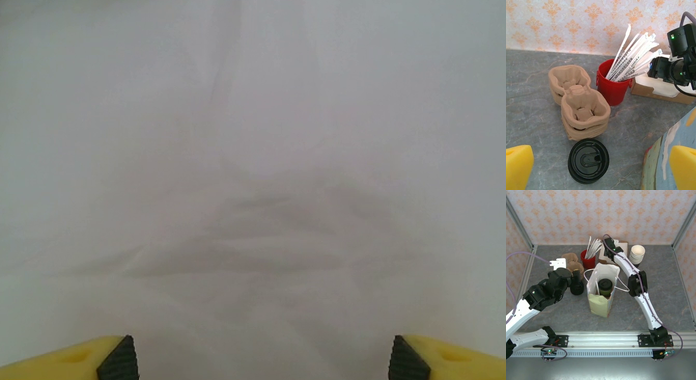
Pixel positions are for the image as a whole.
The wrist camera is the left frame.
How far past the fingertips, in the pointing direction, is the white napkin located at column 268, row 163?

~4 centimetres

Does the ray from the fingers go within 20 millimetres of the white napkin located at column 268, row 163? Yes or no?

no

